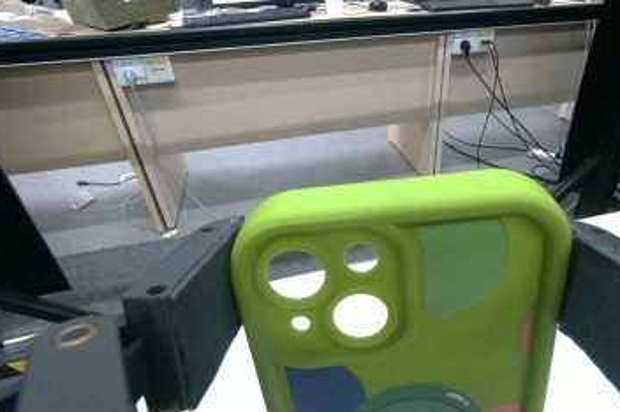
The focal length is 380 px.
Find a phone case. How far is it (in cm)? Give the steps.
Position in the image: (404, 338)
Edge pixels: (236, 296), (560, 296)
Apparent size = 560 - 236 = 324 px
Actual size ~ 6.9 cm
Distance = focal length * actual size / apparent size = 380 * 6.9 / 324 = 8.1 cm
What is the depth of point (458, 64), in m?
1.53
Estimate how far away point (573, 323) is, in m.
0.08
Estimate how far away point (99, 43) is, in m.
0.80
